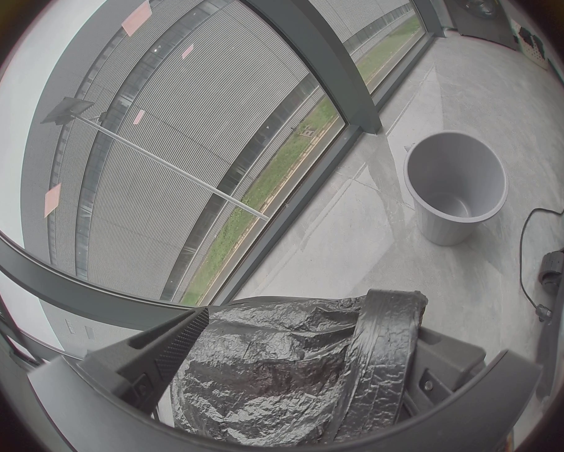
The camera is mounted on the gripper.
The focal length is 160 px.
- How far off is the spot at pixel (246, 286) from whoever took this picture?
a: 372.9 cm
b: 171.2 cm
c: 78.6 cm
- c: 78.6 cm
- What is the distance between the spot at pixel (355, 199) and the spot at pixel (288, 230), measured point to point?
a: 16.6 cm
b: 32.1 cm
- b: 32.1 cm
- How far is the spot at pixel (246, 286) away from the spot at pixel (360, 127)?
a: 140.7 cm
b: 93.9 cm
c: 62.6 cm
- b: 93.9 cm
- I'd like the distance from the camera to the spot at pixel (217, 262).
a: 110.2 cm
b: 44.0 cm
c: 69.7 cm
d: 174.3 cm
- c: 69.7 cm
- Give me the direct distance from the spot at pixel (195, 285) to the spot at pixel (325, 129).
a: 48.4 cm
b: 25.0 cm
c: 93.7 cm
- c: 93.7 cm
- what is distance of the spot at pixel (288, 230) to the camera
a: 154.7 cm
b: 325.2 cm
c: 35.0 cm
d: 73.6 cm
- d: 73.6 cm
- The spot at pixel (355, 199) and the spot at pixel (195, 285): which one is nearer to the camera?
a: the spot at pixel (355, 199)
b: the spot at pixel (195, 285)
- a: the spot at pixel (355, 199)
